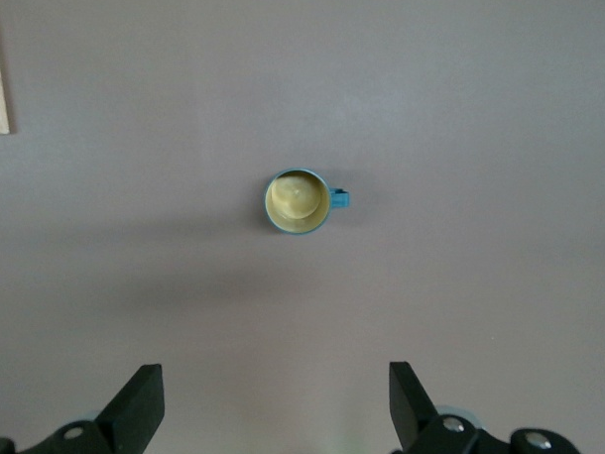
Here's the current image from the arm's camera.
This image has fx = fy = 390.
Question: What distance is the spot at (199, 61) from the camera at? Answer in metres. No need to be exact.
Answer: about 0.52 metres

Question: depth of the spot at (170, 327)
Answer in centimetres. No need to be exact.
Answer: about 59 centimetres

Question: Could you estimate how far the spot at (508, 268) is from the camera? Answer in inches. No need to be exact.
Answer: about 23 inches

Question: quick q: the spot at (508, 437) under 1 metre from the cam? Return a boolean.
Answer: true

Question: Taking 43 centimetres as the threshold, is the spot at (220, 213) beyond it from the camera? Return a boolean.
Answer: true

